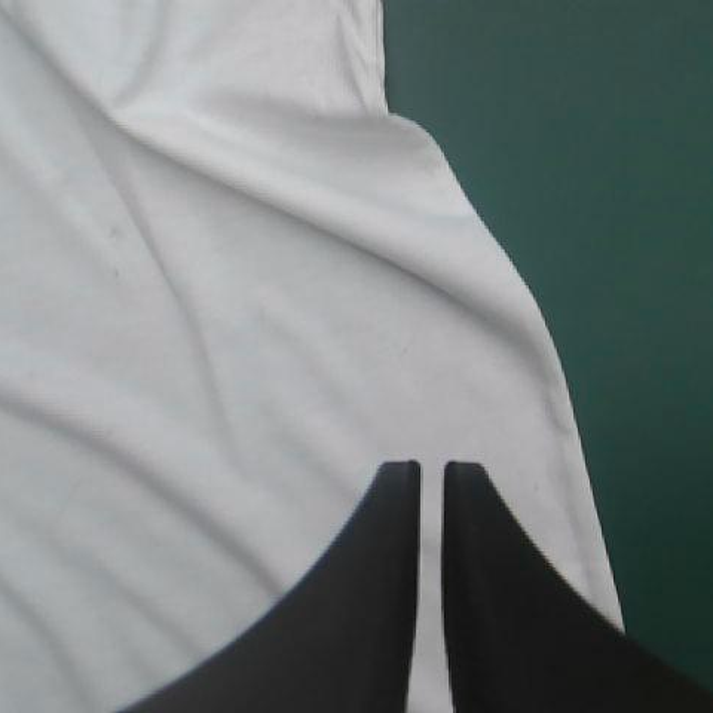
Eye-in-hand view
What is the depth gap between the gripper fingertips and the T-shirt near (171, 327), along the approach direction only?
Answer: Looks like 15.6cm.
Which side would I find the T-shirt near (171, 327) on relative to my fingers, left or right?
Answer: Going by the photo, left.
